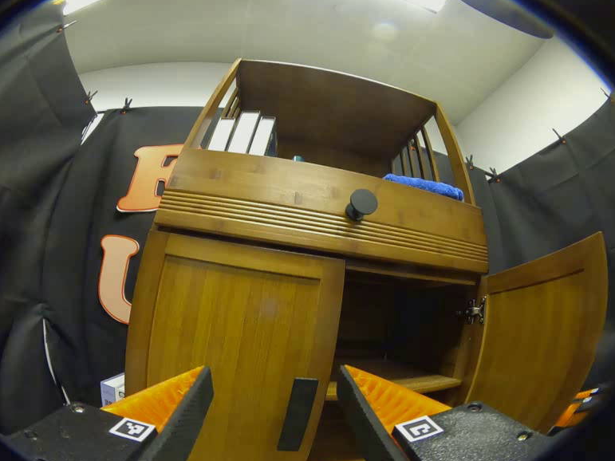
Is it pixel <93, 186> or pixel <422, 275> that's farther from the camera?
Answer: Pixel <93, 186>
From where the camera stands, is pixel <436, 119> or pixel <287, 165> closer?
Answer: Pixel <287, 165>
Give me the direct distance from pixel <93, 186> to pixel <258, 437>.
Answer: About 96.3 centimeters
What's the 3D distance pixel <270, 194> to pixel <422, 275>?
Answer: About 25.9 centimeters
